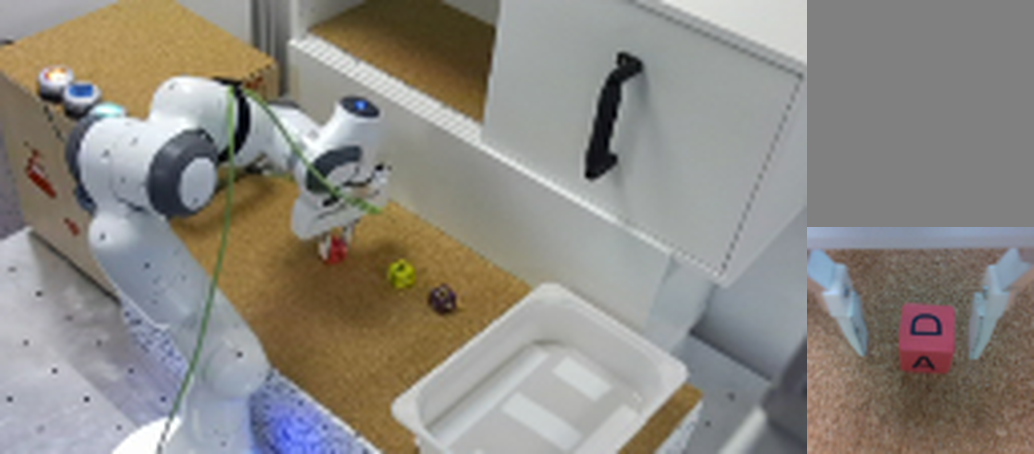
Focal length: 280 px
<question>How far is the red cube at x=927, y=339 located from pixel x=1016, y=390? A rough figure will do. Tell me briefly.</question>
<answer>They're about 7 cm apart.</answer>
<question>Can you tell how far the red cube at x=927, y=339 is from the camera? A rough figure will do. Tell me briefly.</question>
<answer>About 18 cm from the camera.</answer>
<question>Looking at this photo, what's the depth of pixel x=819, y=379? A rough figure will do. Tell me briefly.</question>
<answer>Roughly 20 cm.</answer>
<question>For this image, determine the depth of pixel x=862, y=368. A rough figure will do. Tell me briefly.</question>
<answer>Approximately 20 cm.</answer>
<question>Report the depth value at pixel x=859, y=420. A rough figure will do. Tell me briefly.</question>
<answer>Roughly 19 cm from the viewpoint.</answer>
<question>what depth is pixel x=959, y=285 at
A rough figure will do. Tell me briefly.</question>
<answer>Roughly 24 cm from the viewpoint.</answer>
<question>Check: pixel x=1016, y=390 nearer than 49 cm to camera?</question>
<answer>yes</answer>
